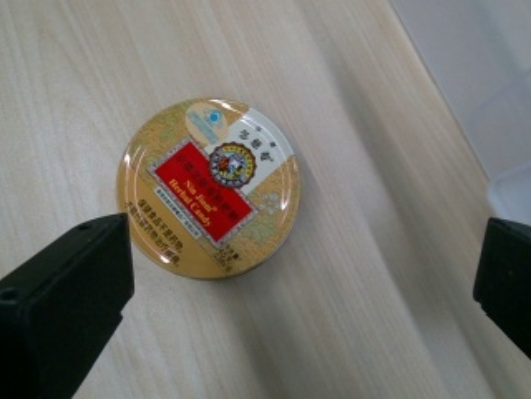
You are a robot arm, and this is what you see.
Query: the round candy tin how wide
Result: About 0.067 m
